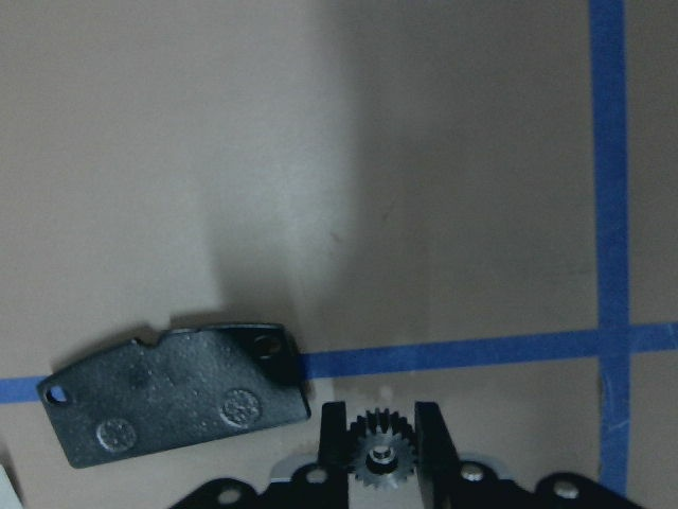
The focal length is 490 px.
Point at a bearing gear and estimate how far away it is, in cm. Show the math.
Position in the image: (382, 435)
Endpoints: (382, 411), (384, 488)
Span in pixels = sqrt((384 - 382)^2 + (488 - 411)^2) = 77 px
True span ≈ 2.3 cm
Distance from the camera = focal length * true span / span in pixels = 490 * 2.3 / 77 = 14.6 cm
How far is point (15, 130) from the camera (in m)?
0.157
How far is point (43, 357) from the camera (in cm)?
17.6
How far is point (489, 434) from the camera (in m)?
0.176
